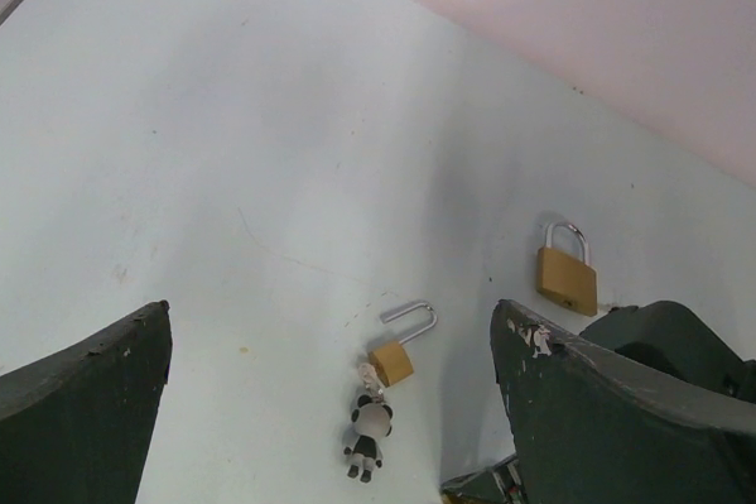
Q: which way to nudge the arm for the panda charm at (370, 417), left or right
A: Should be right.
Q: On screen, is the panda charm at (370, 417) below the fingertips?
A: Yes.
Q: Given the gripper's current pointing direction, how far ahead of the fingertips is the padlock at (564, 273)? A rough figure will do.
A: Roughly 24 cm ahead of the tips.
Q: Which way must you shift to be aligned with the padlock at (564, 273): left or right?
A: For the padlock at (564, 273), it's right.
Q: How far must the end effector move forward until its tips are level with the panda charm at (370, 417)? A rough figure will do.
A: Approximately 8 cm.
